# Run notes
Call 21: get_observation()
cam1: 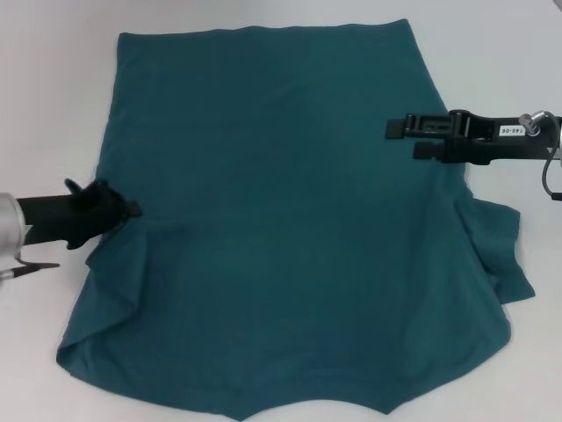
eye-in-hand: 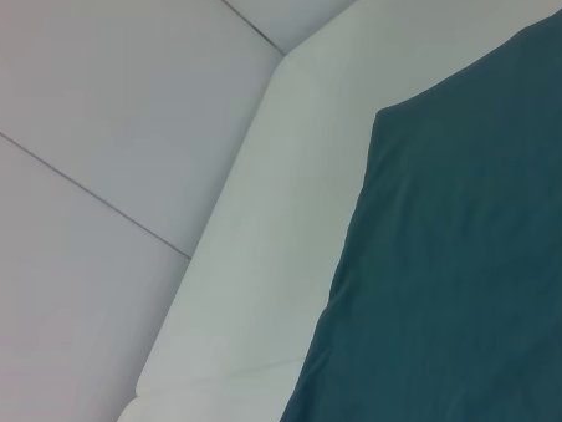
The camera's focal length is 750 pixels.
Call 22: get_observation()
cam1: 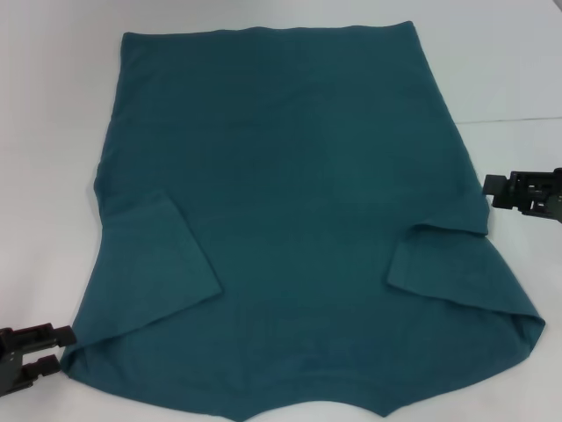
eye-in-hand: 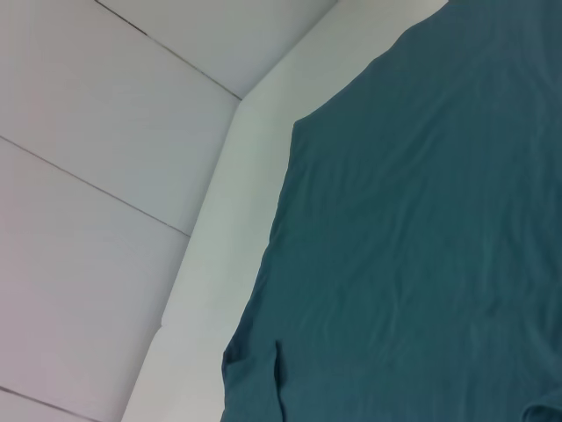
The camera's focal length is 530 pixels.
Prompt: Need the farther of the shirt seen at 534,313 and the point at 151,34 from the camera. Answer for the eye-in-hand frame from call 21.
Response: The point at 151,34.

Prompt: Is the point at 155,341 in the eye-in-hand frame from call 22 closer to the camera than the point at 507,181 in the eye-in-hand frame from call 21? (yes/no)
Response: No.

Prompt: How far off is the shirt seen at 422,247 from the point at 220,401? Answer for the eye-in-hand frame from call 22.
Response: 32.9 centimeters.

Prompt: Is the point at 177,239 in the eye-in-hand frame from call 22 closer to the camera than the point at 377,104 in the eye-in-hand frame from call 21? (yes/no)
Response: No.

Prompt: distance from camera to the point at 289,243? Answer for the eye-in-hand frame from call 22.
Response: 68.8 centimeters.

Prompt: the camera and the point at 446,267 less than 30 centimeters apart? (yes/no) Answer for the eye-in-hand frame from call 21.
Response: No.

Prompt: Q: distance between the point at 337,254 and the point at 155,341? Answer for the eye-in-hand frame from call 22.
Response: 49.9 centimeters.

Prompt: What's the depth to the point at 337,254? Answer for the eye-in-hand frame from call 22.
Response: 57.7 centimeters.

